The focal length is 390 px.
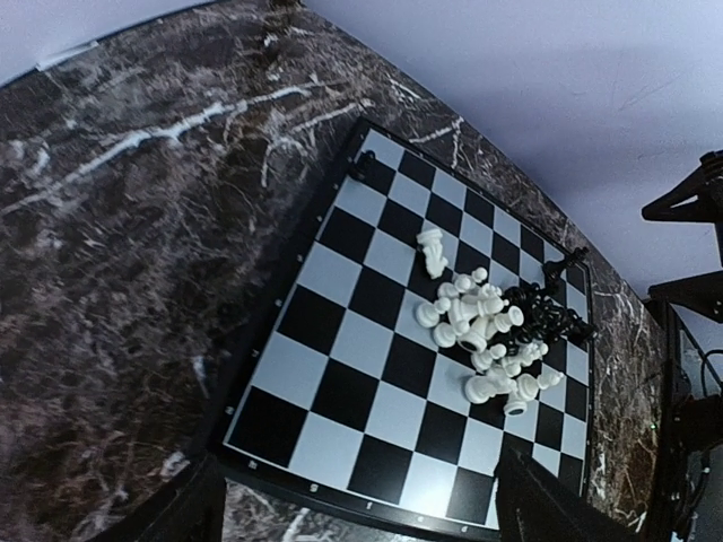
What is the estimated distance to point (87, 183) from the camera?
0.20 metres

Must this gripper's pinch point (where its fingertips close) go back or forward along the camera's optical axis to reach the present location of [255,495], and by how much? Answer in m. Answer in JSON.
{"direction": "forward", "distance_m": 0.076}

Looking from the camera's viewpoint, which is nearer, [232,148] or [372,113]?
[232,148]

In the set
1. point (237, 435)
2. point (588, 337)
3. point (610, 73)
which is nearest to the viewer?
point (237, 435)

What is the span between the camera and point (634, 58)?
12.35 inches

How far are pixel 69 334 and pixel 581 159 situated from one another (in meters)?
0.55

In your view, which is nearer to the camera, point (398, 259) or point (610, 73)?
point (398, 259)

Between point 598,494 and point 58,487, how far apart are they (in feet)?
1.27

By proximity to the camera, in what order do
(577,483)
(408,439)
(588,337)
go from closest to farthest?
1. (408,439)
2. (577,483)
3. (588,337)

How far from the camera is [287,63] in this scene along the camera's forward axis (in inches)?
13.18

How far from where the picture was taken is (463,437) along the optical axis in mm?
211

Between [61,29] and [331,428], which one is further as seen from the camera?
[61,29]

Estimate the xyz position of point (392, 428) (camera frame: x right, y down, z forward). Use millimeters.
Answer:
(22, 84, 198)

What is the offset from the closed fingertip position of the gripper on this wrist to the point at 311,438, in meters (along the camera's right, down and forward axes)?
(-0.022, 0.028, 0.087)

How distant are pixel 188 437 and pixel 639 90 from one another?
540 millimetres

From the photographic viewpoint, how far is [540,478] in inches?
2.82

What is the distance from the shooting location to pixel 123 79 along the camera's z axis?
0.25 meters

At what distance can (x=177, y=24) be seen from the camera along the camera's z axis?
1.004 ft

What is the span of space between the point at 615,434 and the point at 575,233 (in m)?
0.23

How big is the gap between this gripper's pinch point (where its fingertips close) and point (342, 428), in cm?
9.9

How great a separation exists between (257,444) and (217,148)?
0.651ft

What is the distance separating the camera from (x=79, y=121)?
0.718 feet

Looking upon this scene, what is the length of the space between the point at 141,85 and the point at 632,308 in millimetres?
576

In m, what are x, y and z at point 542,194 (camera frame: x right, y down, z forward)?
(0.224, -0.091, 0.412)

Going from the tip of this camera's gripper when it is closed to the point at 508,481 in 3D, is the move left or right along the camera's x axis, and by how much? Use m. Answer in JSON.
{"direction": "right", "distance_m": 0.038}

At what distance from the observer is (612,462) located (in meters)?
0.28

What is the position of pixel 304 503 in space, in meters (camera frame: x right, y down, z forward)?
(-0.023, 0.111, 0.164)
